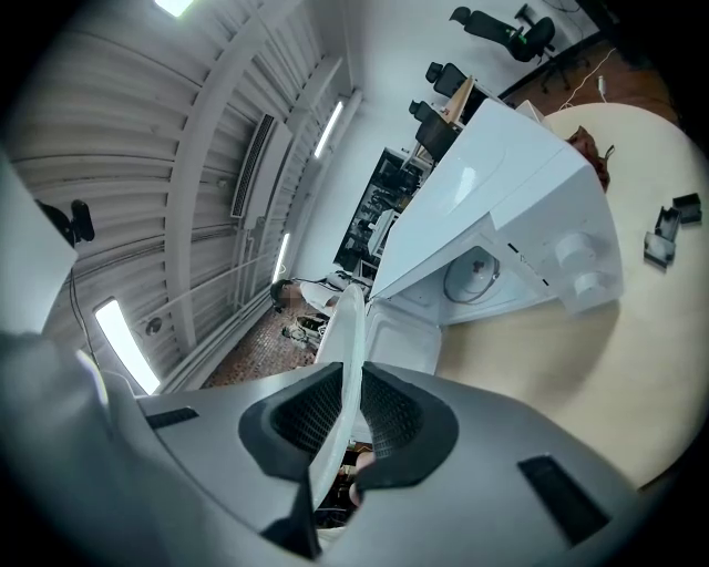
The distance from the camera to the surface at (400, 338) minus the distance to the surface at (428, 415) comes out to 0.37m.
The distance of the surface at (348, 166) from the surface at (388, 183) is about 1.05m.
Of the surface at (227, 298) and the surface at (388, 183), the lower depth value goes to the surface at (227, 298).
Given the surface at (230, 372) and the surface at (348, 166), the farther one from the lens is the surface at (348, 166).
The estimated depth of the surface at (377, 192) from the camera is 3.78m.
